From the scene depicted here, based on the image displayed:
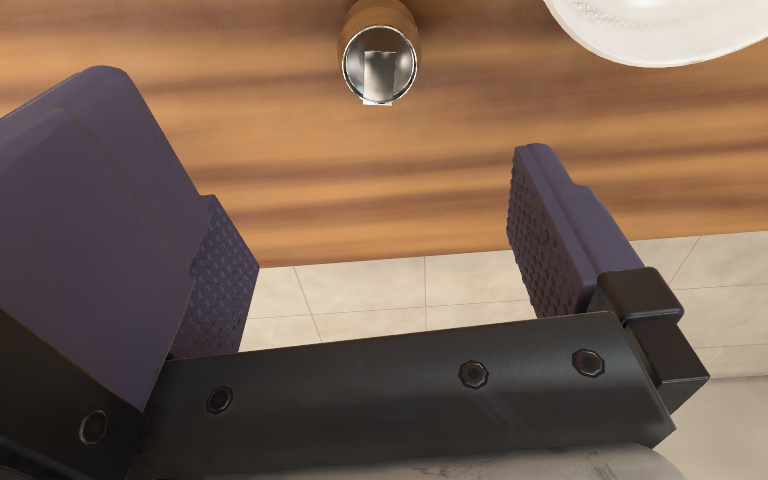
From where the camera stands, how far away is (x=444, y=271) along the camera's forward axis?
147.3cm

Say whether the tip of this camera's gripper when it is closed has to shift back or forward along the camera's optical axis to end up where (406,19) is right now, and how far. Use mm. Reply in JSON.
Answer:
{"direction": "forward", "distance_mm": 35}

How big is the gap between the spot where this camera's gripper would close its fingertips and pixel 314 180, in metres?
0.15

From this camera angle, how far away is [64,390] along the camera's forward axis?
0.150 feet

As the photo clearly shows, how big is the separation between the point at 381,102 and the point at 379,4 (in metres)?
0.04

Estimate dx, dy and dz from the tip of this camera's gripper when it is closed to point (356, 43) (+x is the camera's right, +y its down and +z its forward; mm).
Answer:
(-7, -75, 30)

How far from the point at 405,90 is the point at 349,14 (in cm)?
4.5

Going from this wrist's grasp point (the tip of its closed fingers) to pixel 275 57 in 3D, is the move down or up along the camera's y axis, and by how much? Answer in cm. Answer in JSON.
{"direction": "up", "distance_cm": 9.4}

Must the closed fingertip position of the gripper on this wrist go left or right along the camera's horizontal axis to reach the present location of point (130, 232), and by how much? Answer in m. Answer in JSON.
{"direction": "left", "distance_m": 0.037}

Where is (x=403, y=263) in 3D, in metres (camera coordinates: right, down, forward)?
(0.074, 0.090, 1.437)

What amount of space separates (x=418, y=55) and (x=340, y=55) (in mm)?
35

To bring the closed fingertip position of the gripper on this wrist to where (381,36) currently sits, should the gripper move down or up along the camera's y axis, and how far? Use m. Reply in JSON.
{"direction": "up", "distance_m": 0.077}

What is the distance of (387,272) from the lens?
147.1 cm

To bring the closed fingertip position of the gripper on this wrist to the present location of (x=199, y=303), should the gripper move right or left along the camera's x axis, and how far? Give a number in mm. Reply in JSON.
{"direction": "left", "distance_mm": 47}

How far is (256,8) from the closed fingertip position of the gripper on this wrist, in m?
0.14

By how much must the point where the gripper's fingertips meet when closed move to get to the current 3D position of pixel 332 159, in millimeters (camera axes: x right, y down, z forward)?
(-31, -46, 128)

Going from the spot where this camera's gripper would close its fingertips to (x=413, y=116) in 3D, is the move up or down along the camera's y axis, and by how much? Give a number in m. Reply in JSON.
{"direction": "up", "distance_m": 0.069}

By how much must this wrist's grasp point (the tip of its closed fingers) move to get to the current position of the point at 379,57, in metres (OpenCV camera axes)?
(0.003, -0.071, 0.033)

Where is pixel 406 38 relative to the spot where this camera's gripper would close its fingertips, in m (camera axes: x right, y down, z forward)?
(0.014, -0.075, 0.027)

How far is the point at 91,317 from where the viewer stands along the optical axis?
2.06 inches
